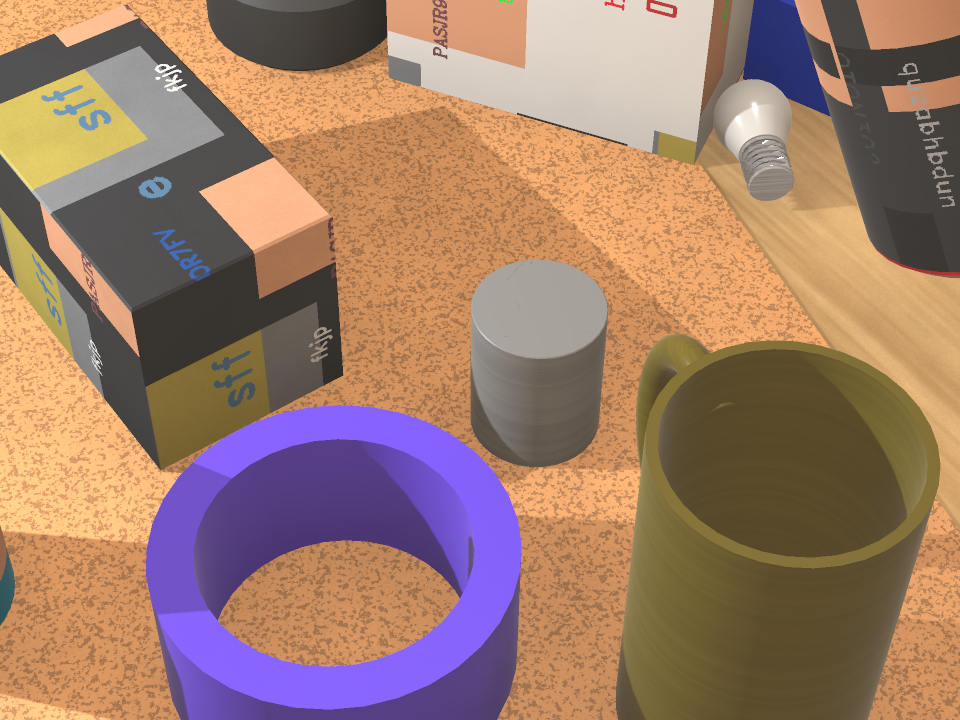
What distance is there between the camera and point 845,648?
0.459 m

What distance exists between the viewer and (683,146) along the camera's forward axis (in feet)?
2.244

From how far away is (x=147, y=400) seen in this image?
0.567 m

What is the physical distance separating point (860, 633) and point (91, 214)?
0.844ft

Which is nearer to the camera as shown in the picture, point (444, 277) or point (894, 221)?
point (894, 221)

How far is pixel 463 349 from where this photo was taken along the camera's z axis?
0.628m

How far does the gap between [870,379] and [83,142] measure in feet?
0.847

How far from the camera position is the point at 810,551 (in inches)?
20.77

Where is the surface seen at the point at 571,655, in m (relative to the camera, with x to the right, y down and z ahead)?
(0.026, 0.085, 0.548)

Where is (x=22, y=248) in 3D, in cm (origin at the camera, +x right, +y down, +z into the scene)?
(-14.8, -3.6, 61.3)

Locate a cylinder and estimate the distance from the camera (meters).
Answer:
(537, 362), 0.558 meters

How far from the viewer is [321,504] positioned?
0.561 meters

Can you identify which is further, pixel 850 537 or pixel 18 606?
pixel 18 606

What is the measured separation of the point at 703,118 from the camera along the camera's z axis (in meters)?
0.679

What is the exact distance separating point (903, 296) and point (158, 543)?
0.277 meters

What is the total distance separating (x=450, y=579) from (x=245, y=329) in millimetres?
97

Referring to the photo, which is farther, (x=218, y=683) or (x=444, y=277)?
(x=444, y=277)

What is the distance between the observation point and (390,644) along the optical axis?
550 millimetres
